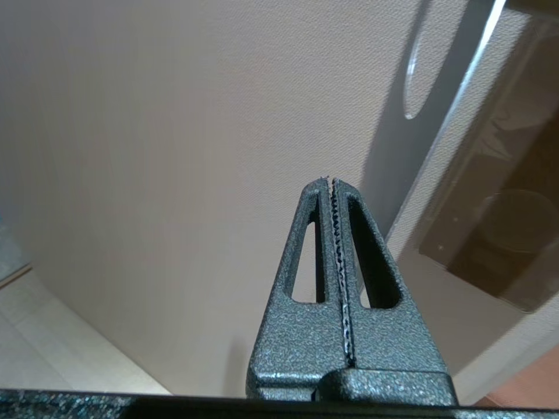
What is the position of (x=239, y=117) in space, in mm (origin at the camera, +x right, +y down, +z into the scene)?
(-27, -59, 241)

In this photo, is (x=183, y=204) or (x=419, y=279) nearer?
(x=419, y=279)

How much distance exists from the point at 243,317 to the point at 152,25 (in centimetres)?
31.2

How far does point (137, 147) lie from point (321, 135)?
0.694 feet

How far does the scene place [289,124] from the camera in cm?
21.7

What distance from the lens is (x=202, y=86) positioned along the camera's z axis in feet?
0.807

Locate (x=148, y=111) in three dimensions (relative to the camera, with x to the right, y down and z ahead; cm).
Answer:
(-10.6, -7.9, 30.4)

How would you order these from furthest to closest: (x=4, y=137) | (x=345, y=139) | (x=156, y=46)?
1. (x=4, y=137)
2. (x=156, y=46)
3. (x=345, y=139)

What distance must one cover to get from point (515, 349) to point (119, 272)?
569mm

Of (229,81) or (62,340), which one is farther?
(62,340)

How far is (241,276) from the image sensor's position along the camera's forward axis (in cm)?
37.5

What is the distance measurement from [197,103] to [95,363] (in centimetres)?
92.3

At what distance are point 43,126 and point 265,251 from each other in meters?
0.341

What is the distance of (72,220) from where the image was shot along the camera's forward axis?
2.023ft

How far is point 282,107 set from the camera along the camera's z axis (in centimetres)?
21.3

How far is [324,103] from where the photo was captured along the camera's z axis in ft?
0.643

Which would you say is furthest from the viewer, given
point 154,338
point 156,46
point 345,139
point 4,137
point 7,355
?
point 7,355

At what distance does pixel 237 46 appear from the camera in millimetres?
208

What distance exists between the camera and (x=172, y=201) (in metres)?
0.371

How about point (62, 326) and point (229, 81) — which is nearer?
point (229, 81)

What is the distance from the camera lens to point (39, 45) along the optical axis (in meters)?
0.354

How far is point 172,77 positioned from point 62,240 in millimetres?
607

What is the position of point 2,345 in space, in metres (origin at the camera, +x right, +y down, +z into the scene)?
(-0.721, 0.353, 0.980)
